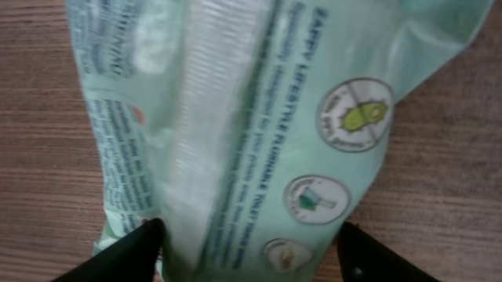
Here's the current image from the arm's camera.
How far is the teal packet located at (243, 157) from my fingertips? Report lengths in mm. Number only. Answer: 41
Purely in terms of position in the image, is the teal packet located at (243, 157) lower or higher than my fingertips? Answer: higher
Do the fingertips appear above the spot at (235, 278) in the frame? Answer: yes
